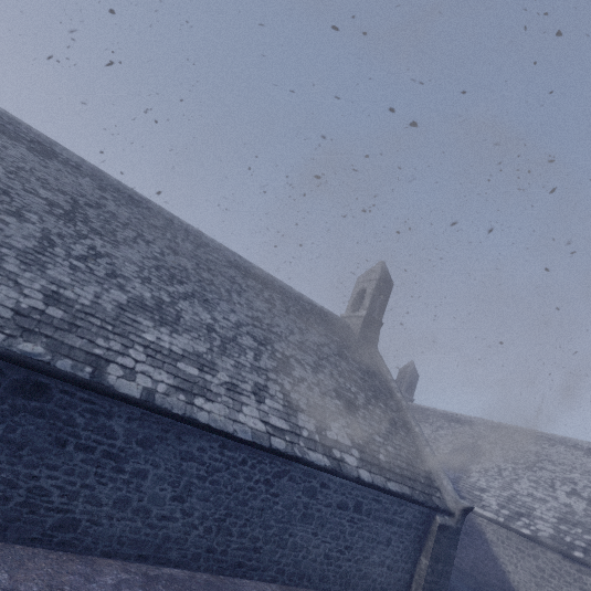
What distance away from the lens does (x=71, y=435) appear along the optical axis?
611cm

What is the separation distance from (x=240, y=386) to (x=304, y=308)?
7.24 meters

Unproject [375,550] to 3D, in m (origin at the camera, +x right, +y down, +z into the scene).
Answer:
(2.24, 7.22, 9.61)

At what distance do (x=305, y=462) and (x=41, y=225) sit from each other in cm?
865

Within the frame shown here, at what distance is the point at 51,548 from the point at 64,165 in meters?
11.1

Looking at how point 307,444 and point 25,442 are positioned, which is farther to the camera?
point 307,444

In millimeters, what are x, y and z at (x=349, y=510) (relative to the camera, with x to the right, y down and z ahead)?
(1459, 5857, 9263)

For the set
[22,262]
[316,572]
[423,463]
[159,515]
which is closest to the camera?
[159,515]

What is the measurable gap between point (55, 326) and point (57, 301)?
0.73 meters

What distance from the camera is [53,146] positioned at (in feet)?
39.0

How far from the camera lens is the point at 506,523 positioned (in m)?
17.3

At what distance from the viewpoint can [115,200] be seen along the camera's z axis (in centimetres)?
1207

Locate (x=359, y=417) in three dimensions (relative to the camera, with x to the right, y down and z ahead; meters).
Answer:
(2.15, 4.15, 11.78)

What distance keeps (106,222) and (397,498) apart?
11979mm

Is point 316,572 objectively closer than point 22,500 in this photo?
No

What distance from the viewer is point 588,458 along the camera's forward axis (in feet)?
67.7

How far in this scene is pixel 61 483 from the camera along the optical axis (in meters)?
5.95

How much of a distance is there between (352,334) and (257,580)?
36.9 feet

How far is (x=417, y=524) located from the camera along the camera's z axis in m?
10.6

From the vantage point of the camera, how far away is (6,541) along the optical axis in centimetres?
546

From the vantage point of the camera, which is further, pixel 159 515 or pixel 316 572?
pixel 316 572

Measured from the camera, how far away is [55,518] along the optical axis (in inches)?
230

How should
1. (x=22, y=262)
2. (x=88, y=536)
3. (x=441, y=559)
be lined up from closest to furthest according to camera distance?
(x=88, y=536) → (x=22, y=262) → (x=441, y=559)
